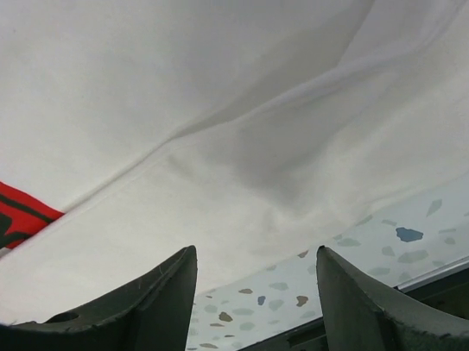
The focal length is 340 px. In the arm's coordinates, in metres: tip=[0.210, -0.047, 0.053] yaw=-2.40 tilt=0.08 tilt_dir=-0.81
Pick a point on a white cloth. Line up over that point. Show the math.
White cloth: pixel (295, 115)
Where the gripper would land: (256, 181)
Error right in the image: about 0.017 m
Error up in the image: about 0.040 m
Image right, in the arm's axes = (cos(yaw), sin(yaw)) = (cos(-2.40), sin(-2.40)) = (-0.737, -0.675)
Image up, in the arm's axes = (-sin(yaw), cos(yaw)) = (0.675, -0.737)
Move = error right * image right + error up * image up = 0.017 * (-0.737, -0.675) + 0.040 * (0.675, -0.737) = (0.014, -0.041) m
Goal = tip + move = (0.210, -0.047) + (0.014, -0.041) = (0.224, -0.088) m
Length of the move = sqrt(0.014^2 + (-0.041)^2) = 0.043 m
Lined up before moving (within 0.02 m)? 0.043 >= 0.02, so no
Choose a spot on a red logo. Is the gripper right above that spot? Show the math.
Red logo: pixel (11, 216)
Where the gripper would land: (256, 181)
Error right in the image: about -0.150 m
Error up in the image: about -0.028 m
Image right, in the arm's axes = (cos(yaw), sin(yaw)) = (cos(-2.40), sin(-2.40)) = (-0.737, -0.675)
Image up, in the arm's axes = (-sin(yaw), cos(yaw)) = (0.675, -0.737)
Move = error right * image right + error up * image up = -0.150 * (-0.737, -0.675) + (-0.028) * (0.675, -0.737) = (0.092, 0.122) m
Goal = tip + move = (0.210, -0.047) + (0.092, 0.122) = (0.302, 0.075) m
Length of the move = sqrt(0.092^2 + 0.122^2) = 0.153 m
Lined up (within 0.02 m)? 0.153 >= 0.02, so no
